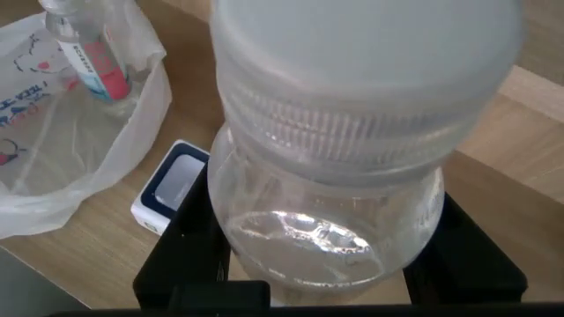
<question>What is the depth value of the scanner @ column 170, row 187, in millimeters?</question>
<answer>344 millimeters.</answer>
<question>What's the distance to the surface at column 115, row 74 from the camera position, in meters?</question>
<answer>0.379 meters.</answer>
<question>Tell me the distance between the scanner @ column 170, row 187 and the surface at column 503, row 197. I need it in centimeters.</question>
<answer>52.1 centimeters.</answer>
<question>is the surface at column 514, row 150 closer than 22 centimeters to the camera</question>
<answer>No.</answer>
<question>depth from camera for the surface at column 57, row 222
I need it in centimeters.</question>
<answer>35.5 centimeters.</answer>
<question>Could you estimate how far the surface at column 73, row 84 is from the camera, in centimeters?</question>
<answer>45.2 centimeters.</answer>
